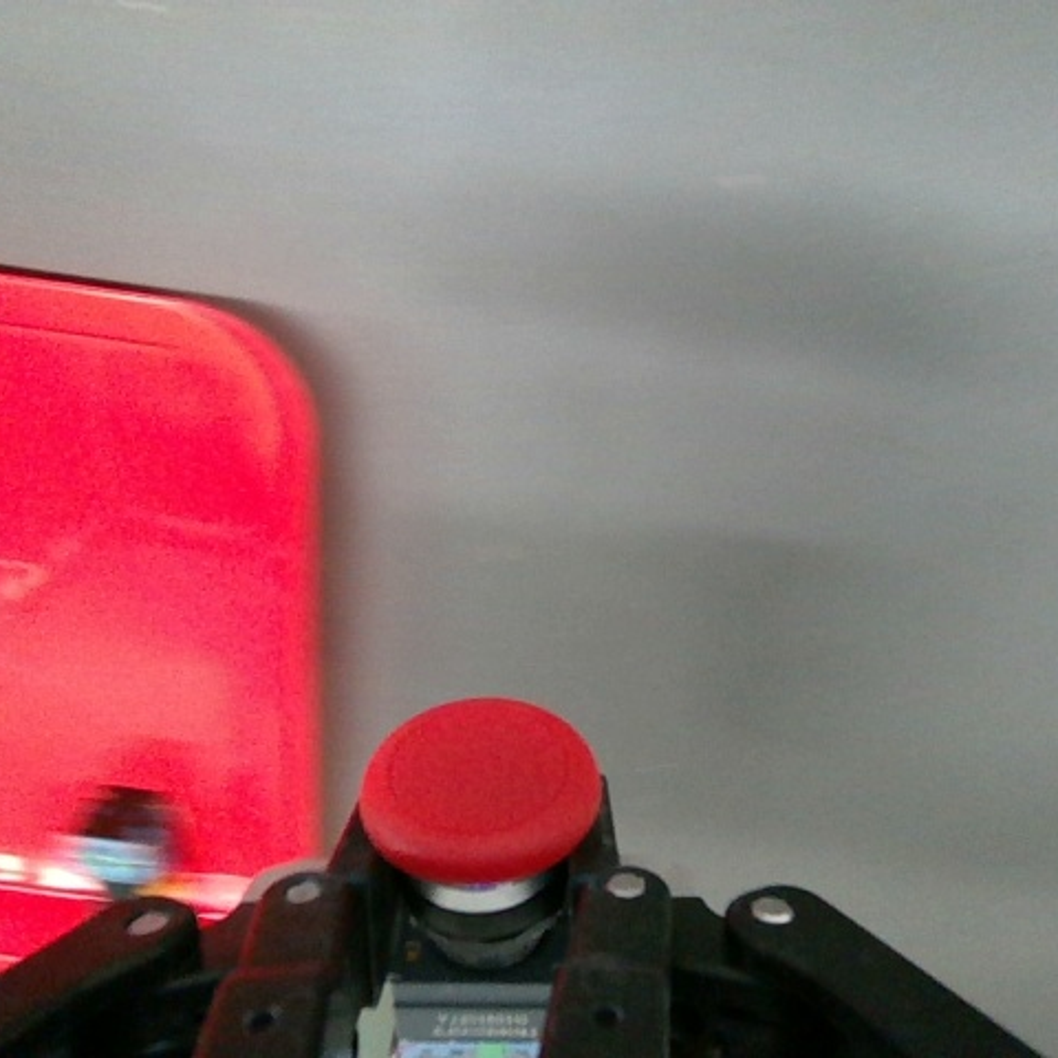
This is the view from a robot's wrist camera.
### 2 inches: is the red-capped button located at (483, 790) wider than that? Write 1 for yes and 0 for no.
0

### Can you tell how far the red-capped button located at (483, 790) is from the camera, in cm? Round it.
approximately 13 centimetres

